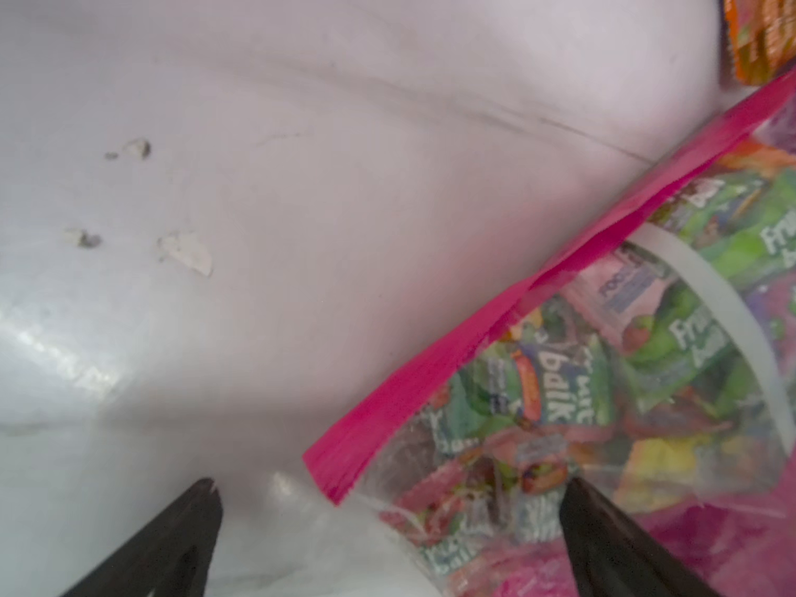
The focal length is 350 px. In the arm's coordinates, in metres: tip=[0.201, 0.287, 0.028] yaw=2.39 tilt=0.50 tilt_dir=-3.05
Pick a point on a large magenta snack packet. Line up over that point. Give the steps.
Large magenta snack packet: pixel (685, 370)
Spot straight below the gripper: (380, 483)
Offset right in the picture ≈ 0.084 m
Offset up in the picture ≈ 0.032 m
Picture right, in the arm's axes = (cos(yaw), sin(yaw)) = (cos(2.39), sin(2.39)) = (-0.731, 0.683)
Picture up, in the arm's axes = (-sin(yaw), cos(yaw)) = (-0.683, -0.731)
Move = offset right × picture right + offset up × picture up = 0.084 × (-0.731, 0.683) + 0.032 × (-0.683, -0.731) = (-0.083, 0.034) m
Target = tip + move = (0.201, 0.287) + (-0.083, 0.034) = (0.118, 0.321) m
Distance to move = √((-0.083)² + 0.034²) = 0.090 m
Lined up before moving (within 0.02 m)? 0.090 ≥ 0.02, so no
